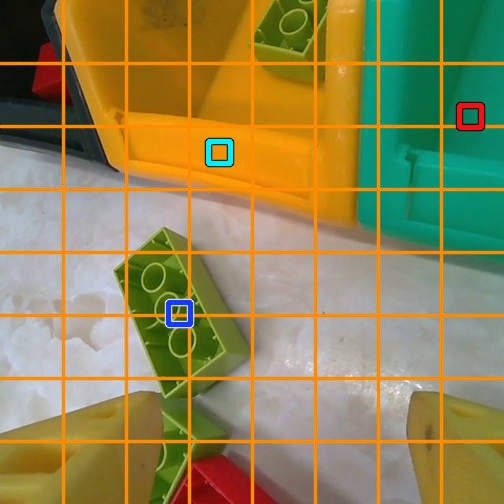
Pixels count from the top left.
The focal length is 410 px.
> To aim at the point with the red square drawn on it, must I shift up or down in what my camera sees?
up
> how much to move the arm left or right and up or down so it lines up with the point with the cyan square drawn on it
2.3 centimeters to the left; 4.1 centimeters up
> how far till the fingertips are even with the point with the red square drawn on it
9.4 centimeters
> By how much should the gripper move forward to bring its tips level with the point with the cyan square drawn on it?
8.5 centimeters
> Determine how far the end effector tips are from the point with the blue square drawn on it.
8.3 centimeters
